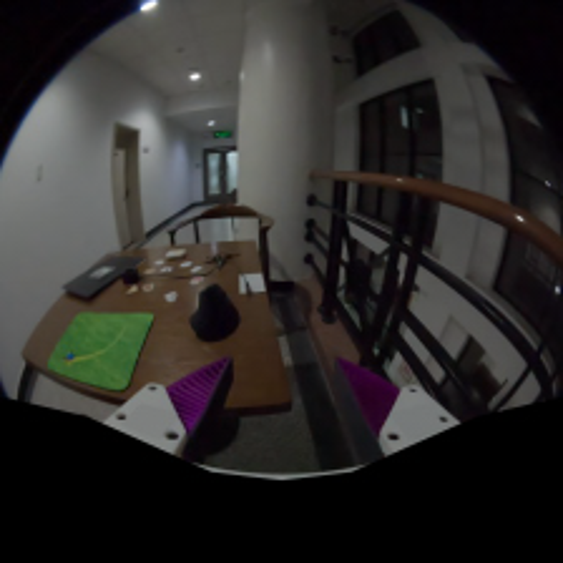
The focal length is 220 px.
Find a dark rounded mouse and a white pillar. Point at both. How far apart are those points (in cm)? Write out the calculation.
Dark rounded mouse: pixel (217, 315), depth: about 36.5 cm
White pillar: pixel (282, 126), depth: about 130.3 cm
Difference across the image: about 117.4 cm
Depth difference = 130.3 - 36.5 = 93.8 cm
Total distance = sqrt(difference across the image^2 + depth difference^2) = sqrt(117.4^2 + 93.8^2) = 150.3 cm
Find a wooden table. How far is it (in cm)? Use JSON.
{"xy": [169, 338], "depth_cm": 35.2}
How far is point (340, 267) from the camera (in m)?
1.188
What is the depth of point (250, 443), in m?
0.813
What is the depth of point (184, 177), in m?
5.317
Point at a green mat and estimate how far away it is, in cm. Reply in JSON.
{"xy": [106, 348], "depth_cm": 29.6}
